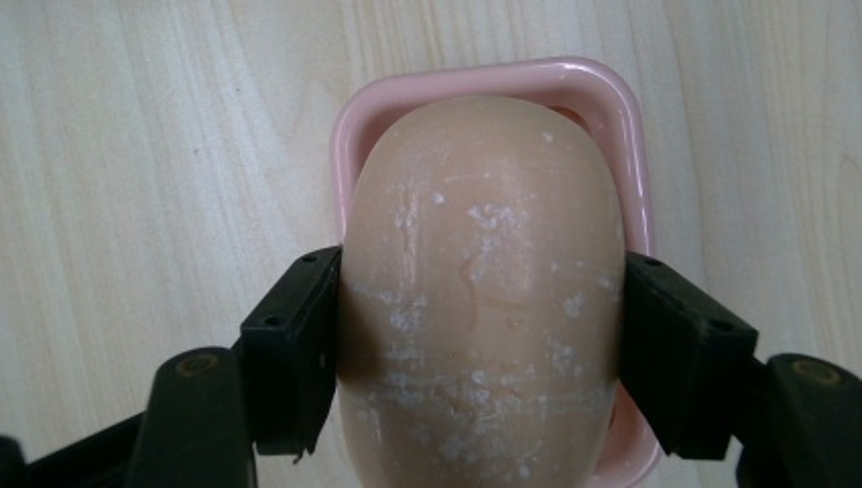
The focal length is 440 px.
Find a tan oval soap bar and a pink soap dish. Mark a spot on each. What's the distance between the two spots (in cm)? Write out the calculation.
Tan oval soap bar: at (482, 261), depth ≈ 6.8 cm
Pink soap dish: at (572, 84), depth ≈ 11.8 cm
Gap across the image ≈ 5.5 cm
Depth gap = 11.8 - 6.8 = 5.0 cm
Distance = √(gap across the image² + depth gap²) = √(5.5² + 5.0²) = 7.4 cm
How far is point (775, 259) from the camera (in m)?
0.15
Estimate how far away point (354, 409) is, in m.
0.08
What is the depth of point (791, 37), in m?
0.15
